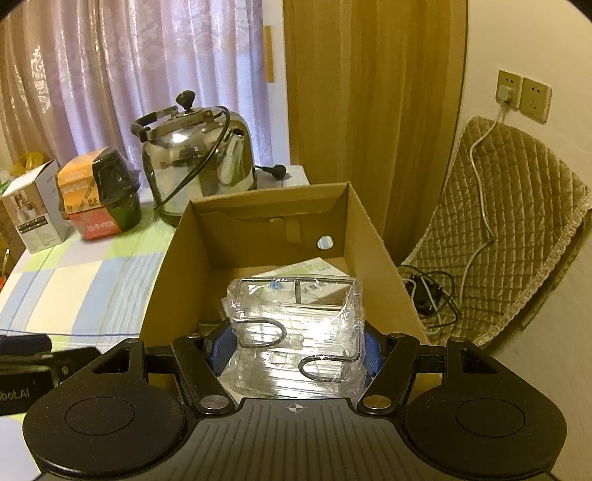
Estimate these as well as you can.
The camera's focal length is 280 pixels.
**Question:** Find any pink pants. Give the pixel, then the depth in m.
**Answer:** I can't see the pink pants here.

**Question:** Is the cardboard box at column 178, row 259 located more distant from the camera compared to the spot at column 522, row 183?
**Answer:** no

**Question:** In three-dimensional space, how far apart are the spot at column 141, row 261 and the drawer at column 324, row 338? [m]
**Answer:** This photo doesn't show any drawer.

